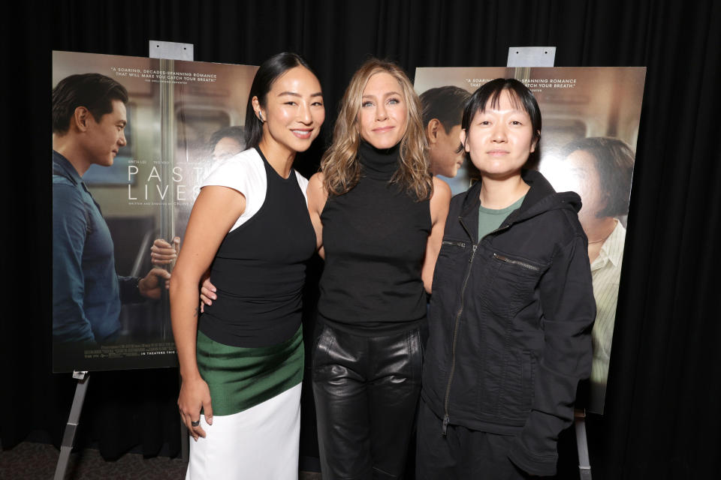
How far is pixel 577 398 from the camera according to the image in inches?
77.5

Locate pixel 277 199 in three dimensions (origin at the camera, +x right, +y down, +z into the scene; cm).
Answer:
(-28, -13, 157)

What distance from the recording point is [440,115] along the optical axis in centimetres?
199

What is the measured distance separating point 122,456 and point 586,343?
2.68 m

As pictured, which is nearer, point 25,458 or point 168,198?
point 168,198

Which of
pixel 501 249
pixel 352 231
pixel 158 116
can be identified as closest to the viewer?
pixel 501 249

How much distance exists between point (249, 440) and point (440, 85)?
5.14ft

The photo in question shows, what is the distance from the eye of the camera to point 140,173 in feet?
6.72

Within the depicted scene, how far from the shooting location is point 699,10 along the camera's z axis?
84.0 inches

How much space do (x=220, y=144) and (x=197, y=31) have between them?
2.77 ft

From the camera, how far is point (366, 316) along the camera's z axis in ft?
5.40

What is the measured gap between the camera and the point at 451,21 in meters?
2.37

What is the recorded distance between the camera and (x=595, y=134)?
6.13 ft

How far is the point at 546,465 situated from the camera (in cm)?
135

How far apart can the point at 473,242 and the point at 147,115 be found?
1.49 metres

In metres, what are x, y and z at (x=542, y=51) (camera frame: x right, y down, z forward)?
(0.75, -0.78, 1.94)

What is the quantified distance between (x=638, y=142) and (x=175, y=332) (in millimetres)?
2225

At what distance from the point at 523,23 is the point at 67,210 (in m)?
2.27

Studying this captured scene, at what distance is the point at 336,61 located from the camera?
2.46m

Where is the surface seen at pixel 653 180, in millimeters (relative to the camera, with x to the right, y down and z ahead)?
(1405, -287, 2258)

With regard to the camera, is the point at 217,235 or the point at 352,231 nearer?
the point at 217,235

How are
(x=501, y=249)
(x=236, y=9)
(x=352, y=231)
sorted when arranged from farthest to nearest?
(x=236, y=9) > (x=352, y=231) > (x=501, y=249)

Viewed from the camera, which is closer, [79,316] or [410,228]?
[410,228]
